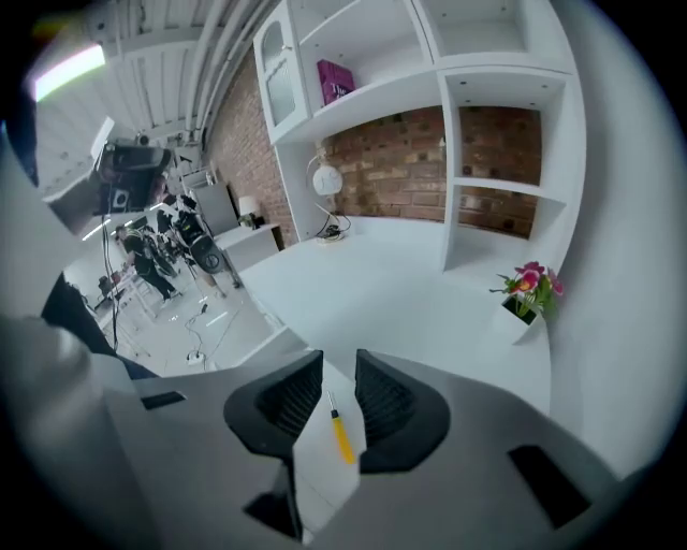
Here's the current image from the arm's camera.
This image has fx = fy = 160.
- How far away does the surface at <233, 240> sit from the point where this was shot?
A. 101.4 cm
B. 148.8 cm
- B
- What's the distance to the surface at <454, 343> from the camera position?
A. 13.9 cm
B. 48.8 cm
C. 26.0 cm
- C
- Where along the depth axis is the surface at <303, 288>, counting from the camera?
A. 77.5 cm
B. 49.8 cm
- B
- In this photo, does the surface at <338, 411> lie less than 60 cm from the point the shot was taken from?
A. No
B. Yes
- B
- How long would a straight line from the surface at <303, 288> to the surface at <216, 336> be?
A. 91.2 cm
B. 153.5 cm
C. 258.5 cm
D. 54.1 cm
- B
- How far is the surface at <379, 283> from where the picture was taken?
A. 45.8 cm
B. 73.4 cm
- A
